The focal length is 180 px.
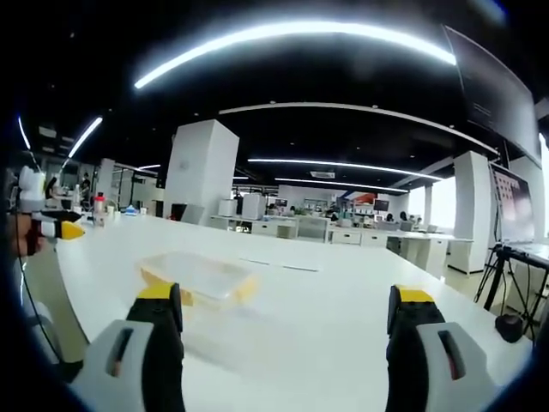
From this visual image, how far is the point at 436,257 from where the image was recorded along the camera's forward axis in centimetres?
199.5

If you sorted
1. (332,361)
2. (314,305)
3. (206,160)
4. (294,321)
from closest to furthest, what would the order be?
(332,361), (294,321), (314,305), (206,160)

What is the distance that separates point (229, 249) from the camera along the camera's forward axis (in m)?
0.752

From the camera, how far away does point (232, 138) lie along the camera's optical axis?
366.9 centimetres

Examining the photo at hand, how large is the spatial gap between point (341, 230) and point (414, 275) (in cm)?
201.1

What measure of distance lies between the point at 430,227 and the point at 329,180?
3.704m

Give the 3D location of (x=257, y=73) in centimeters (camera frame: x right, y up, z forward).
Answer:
(-37.9, 192.3, 201.2)

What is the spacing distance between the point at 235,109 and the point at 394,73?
2.696 m

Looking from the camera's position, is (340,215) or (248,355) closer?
(248,355)

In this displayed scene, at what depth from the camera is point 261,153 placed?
16.700 ft

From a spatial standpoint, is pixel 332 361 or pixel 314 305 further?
pixel 314 305

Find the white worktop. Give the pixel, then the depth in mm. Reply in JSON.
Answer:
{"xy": [326, 318], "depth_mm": 280}

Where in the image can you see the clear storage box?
(199, 276)

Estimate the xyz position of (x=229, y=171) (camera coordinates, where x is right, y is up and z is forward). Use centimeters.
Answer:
(-118.2, 81.7, 370.6)

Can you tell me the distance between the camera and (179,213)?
8.541 ft

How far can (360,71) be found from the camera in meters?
1.740

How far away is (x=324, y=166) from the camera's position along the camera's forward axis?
520.9cm

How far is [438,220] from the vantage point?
462.8 centimetres

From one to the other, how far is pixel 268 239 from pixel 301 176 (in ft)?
15.111
